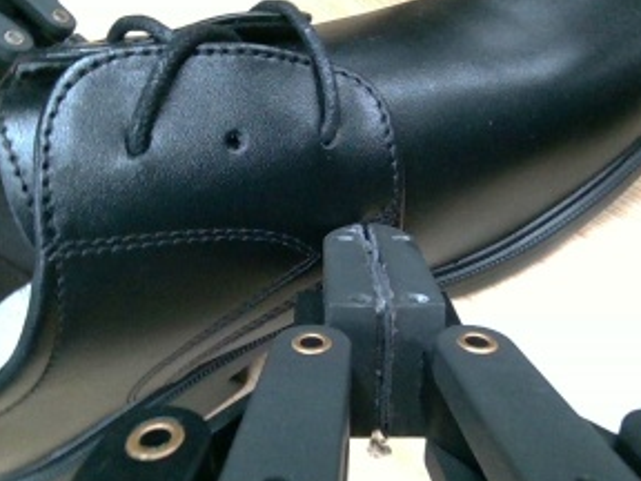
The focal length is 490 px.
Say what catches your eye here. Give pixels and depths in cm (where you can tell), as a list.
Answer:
- shoe [245, 174]: 9.1 cm
- laces [159, 90]

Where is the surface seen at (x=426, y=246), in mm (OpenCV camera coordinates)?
(28, 1, 127)

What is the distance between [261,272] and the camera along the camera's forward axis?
9.9 cm

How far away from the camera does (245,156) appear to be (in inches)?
3.55

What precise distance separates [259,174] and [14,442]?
0.237 feet

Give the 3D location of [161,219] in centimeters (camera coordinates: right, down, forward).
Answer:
(-2.8, -0.4, 8.6)

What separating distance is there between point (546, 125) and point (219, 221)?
8.1 centimetres

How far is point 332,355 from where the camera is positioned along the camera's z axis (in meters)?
0.069

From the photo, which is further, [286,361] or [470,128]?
[470,128]

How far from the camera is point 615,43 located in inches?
4.93

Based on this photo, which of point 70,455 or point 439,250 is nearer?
point 70,455

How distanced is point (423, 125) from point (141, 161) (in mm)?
57

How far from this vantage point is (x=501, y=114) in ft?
0.365

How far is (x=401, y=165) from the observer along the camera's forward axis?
0.337 ft

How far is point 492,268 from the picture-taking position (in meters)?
0.149

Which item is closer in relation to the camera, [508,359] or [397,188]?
[508,359]

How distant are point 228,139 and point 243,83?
0.011m

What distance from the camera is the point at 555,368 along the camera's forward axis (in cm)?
13.9
